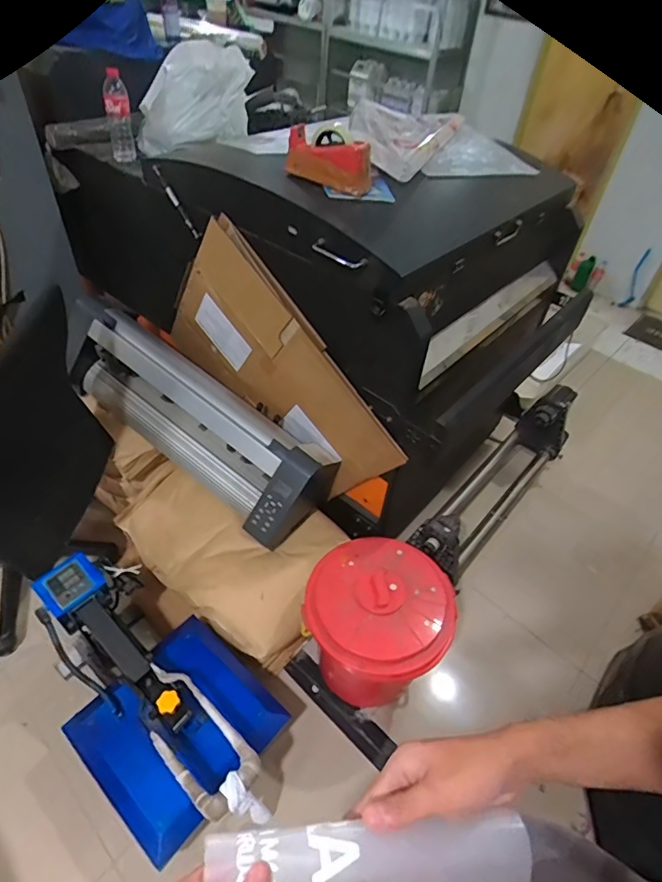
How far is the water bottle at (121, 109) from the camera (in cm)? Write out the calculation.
Edges: (110, 67), (126, 163)
Physical size ~ 30.2 cm
Size in the image = sqrt((126 - 110)**2 + (163 - 67)**2) = 97 px
Focal length ~ 490 px
Distance = focal length * physical size / size in the image = 490 * 30.2 / 97 = 152.6 cm
